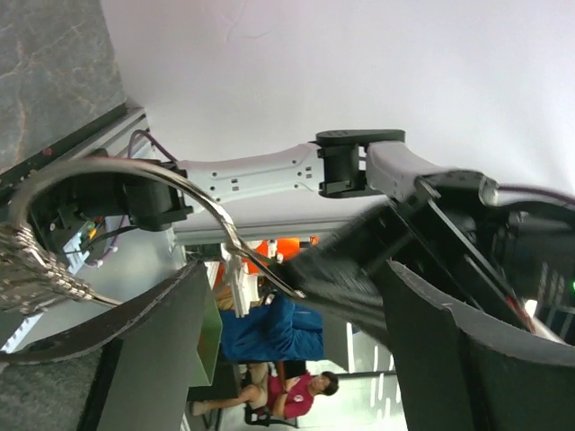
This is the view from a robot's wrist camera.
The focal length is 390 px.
- From this vantage point, how far off is the spot at <82, 364>?
A. 0.03 m
B. 0.06 m
C. 0.13 m
- B.
- Does the gap between the lens and the spot at <372, 78> exceed 0.52 m?
A. No
B. Yes
- B.
- the depth at the spot at <396, 186>?
A. 0.44 m
B. 1.15 m
C. 0.71 m
- A.
- Which sits further from the lens, the spot at <369, 405> or the spot at <517, 211>?
A. the spot at <369, 405>
B. the spot at <517, 211>
- A.
- Depth of the spot at <127, 347> from the viewer?
A. 0.08 m
B. 0.12 m
C. 0.18 m
- A.
